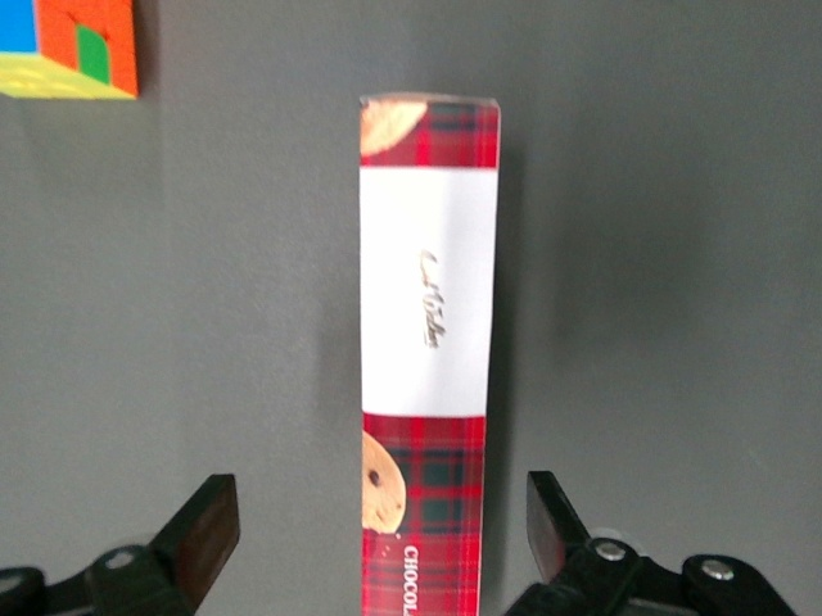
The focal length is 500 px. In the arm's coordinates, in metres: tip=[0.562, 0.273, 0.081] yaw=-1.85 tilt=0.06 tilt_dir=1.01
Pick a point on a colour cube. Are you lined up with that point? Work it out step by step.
Colour cube: at (64, 48)
Going straight down, the gripper lands at: (377, 474)
Offset right in the image ≈ -0.113 m
Offset up in the image ≈ 0.145 m
Image right, in the arm's axes = (cos(yaw), sin(yaw)) = (cos(-1.85), sin(-1.85)) = (-0.276, -0.961)
Image up, in the arm's axes = (-sin(yaw), cos(yaw)) = (0.961, -0.276)
Move = offset right * image right + offset up * image up = -0.113 * (-0.276, -0.961) + 0.145 * (0.961, -0.276) = (0.171, 0.069) m
New position = tip + move = (0.562, 0.273) + (0.171, 0.069) = (0.733, 0.342) m
Distance to move = sqrt(0.171^2 + 0.069^2) = 0.184 m
Lined up (within 0.02 m)? 0.184 >= 0.02, so no
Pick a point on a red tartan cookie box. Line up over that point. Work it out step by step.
Red tartan cookie box: at (429, 146)
Going straight down, the gripper lands at: (377, 474)
Offset right in the image ≈ 0.017 m
Offset up in the image ≈ 0.103 m
Image right, in the arm's axes = (cos(yaw), sin(yaw)) = (cos(-1.85), sin(-1.85)) = (-0.276, -0.961)
Image up, in the arm's axes = (-sin(yaw), cos(yaw)) = (0.961, -0.276)
Move = offset right * image right + offset up * image up = 0.017 * (-0.276, -0.961) + 0.103 * (0.961, -0.276) = (0.094, -0.045) m
New position = tip + move = (0.562, 0.273) + (0.094, -0.045) = (0.656, 0.228) m
Distance to move = sqrt(0.094^2 + (-0.045)^2) = 0.104 m
Lined up already (within 0.02 m)? 0.104 >= 0.02, so no
